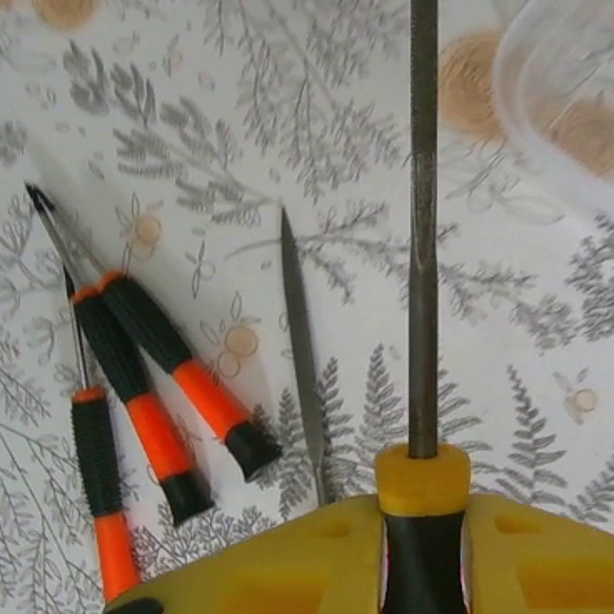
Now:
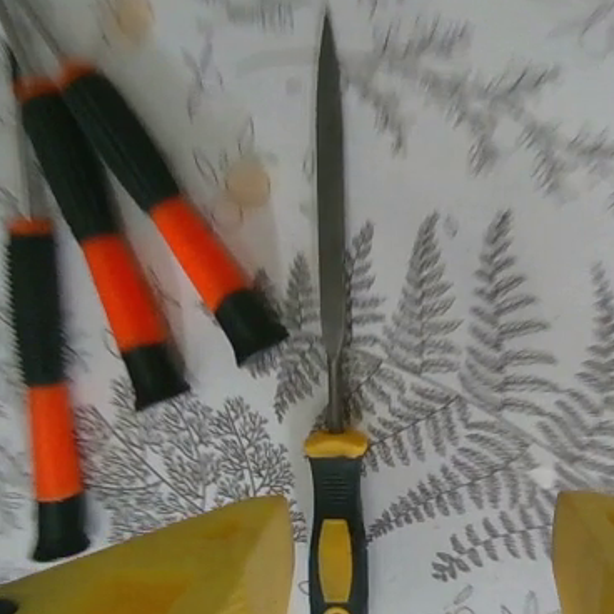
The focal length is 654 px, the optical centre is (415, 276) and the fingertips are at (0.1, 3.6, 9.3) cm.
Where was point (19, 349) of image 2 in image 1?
[84, 488]
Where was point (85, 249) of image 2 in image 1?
[128, 406]
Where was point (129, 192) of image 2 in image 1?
[155, 360]
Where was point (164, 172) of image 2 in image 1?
[179, 342]
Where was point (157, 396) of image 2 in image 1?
[190, 513]
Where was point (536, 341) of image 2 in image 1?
[472, 433]
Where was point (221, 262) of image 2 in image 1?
[227, 403]
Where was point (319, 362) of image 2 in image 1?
[309, 471]
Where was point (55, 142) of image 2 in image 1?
[100, 330]
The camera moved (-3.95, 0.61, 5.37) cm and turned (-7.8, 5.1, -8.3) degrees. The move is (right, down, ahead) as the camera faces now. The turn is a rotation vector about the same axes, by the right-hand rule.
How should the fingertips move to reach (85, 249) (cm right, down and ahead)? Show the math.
Match in image 1: (128, 406)
Lens distortion: small
Corrected for the turn = (128, 406) rotated by (7.8, -5.1, 8.3) degrees = (50, 271)
Parallax in x = 50 - 85 = -35 px
Pixels from centre = 50 - 415 = -365 px
Depth = (focal length * move right - pixels from centre * move ahead) / parallax = (654 * (-3.95) - (-365) * 5.37) / (-35) = (-2583.3 - (-1960.05)) / (-35) = -623.25 / (-35) = 17.8 cm
Right of the camera = (x - centre x) * depth / focal length = (85 - 415) * 17.8 / 654 = -9.0 cm
Down from the camera = (y - centre y) * depth / focal length = (249 - 276) * 17.8 / 654 = -0.7 cm
Offset = (right, down, depth) - fingertips = (-9.0, -0.7, 17.8) - (0.1, 3.6, 9.3) = (-9.1, -4.3, 8.5) cm
Between the fingers? no
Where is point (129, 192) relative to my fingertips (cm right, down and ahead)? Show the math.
Match in image 1: (155, 360)
Lens distortion: small
Corrected for the turn = (155, 360) rotated by (7.8, -5.1, 8.3) degrees = (83, 228)
Parallax in x = 83 - 129 = -46 px
Pixels from centre = 83 - 415 = -332 px
Depth = (focal length * move right - pixels from centre * move ahead) / parallax = (654 * (-3.95) - (-332) * 5.37) / (-46) = (-2583.3 - (-1782.84)) / (-46) = -800.46 / (-46) = 17.4 cm
Right of the camera = (x - centre x) * depth / focal length = (129 - 415) * 17.4 / 654 = -7.6 cm
Down from the camera = (y - centre y) * depth / focal length = (192 - 276) * 17.4 / 654 = -2.2 cm
Offset = (right, down, depth) - fingertips = (-7.6, -2.2, 17.4) - (0.1, 3.6, 9.3) = (-7.7, -5.8, 8.1) cm
Between the fingers? no
